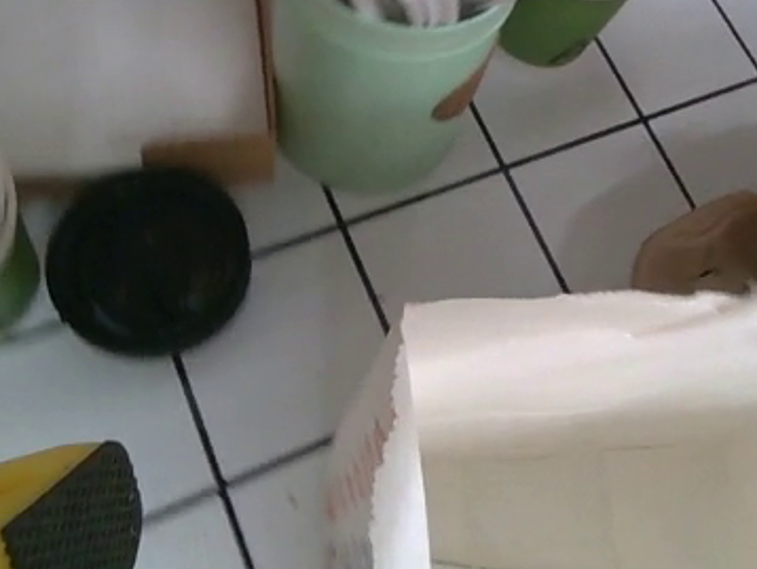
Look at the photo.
Query: How far do the arm's fingertips sit from the paper bag seen at [595, 483] (centimetres)?
Result: 35.1 centimetres
Query: The pale green cup seen at [375, 92] is on the left or the right of the end effector?
Result: Left
Query: What about the black lid seen at [149, 250], within 80 centimetres of the jaw tips?
Result: Yes
Query: Teleop check — nudging the hand 20 centimetres forward, would it still be short of the pale green cup seen at [375, 92]?
Result: Yes
